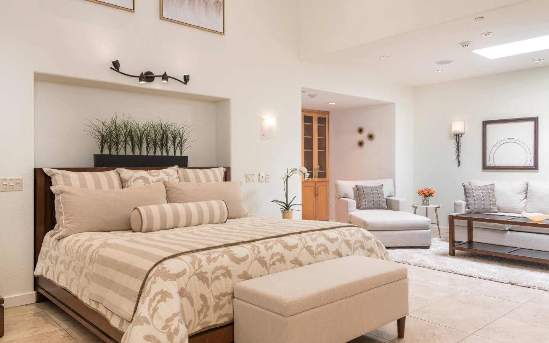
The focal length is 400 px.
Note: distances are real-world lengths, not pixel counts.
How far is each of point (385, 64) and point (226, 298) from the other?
4273mm

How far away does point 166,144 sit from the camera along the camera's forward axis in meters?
4.12

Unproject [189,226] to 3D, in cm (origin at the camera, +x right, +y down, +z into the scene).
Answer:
(-65, 43, 308)

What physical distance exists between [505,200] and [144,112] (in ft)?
15.6

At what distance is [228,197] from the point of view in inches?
141

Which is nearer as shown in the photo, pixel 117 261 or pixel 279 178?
pixel 117 261

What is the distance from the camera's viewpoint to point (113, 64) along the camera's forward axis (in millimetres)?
3596

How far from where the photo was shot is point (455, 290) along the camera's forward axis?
3.50 m

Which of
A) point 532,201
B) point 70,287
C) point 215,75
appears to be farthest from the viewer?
point 532,201

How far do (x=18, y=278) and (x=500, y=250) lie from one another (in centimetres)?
473

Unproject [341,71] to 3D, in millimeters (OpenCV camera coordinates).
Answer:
(973, -1450, 5828)

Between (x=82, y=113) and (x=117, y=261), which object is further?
(x=82, y=113)

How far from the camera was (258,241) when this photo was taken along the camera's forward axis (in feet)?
7.93

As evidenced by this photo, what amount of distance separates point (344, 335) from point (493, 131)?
5087mm

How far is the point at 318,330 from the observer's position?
78.0 inches

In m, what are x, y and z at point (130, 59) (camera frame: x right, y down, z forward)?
(-1.35, -1.06, 3.78)

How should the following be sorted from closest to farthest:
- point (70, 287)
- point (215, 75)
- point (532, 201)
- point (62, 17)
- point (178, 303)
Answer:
point (178, 303) < point (70, 287) < point (62, 17) < point (215, 75) < point (532, 201)

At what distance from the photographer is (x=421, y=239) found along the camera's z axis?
520cm

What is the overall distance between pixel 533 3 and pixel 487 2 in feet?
1.14

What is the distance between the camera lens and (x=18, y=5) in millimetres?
3150

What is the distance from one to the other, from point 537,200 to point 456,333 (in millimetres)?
3486

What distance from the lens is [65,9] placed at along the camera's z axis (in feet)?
11.1

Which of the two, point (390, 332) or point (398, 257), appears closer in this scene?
point (390, 332)
